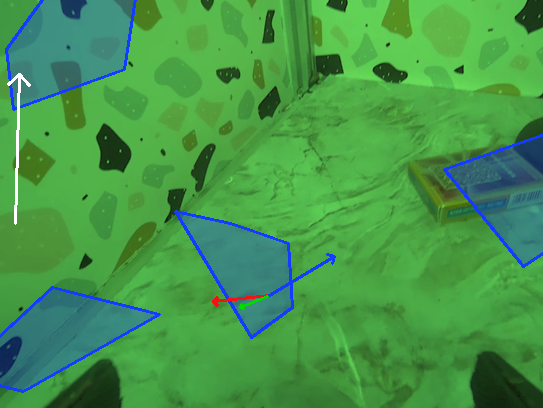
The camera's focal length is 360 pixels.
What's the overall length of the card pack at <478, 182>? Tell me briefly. 9.6 cm end to end.
